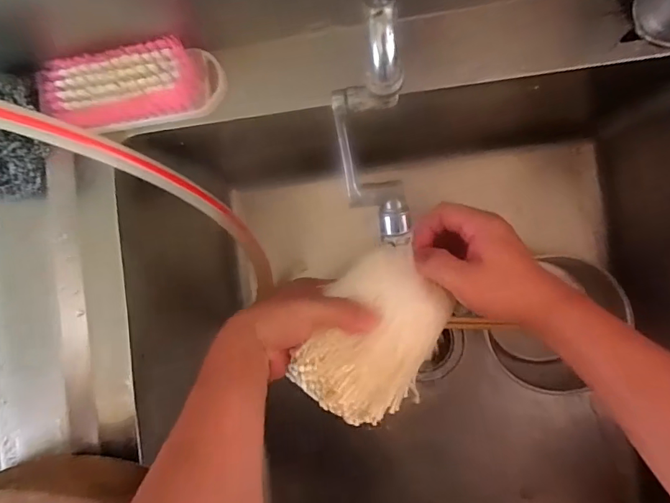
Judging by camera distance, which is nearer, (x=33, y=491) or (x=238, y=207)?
(x=33, y=491)

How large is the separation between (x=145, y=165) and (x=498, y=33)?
313 mm

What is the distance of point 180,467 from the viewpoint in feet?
0.997

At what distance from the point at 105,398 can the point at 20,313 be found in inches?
4.17

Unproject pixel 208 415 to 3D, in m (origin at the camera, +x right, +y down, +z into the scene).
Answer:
(-0.087, 0.113, 0.329)

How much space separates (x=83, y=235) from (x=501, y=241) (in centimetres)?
34.6

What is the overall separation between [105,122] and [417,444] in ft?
1.941

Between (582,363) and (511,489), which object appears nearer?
(582,363)

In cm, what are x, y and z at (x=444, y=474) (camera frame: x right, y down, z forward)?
(15.8, 32.2, 68.5)

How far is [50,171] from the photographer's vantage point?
38.7 centimetres

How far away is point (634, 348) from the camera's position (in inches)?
12.12

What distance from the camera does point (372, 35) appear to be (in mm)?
254

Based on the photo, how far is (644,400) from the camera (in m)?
0.303

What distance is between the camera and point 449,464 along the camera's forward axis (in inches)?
27.10

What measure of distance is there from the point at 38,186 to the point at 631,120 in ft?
1.968

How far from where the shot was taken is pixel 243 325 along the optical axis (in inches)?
14.84

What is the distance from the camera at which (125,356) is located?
0.409m

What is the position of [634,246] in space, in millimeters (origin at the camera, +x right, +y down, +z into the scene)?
(362, -6, 560)

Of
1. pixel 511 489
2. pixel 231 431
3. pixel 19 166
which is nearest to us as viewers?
pixel 231 431

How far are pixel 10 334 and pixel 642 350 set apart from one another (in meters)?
0.496

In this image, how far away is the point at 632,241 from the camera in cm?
56.0

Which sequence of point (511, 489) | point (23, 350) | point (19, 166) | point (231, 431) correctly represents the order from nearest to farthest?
1. point (231, 431)
2. point (19, 166)
3. point (23, 350)
4. point (511, 489)

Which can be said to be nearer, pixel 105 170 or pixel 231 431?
pixel 231 431
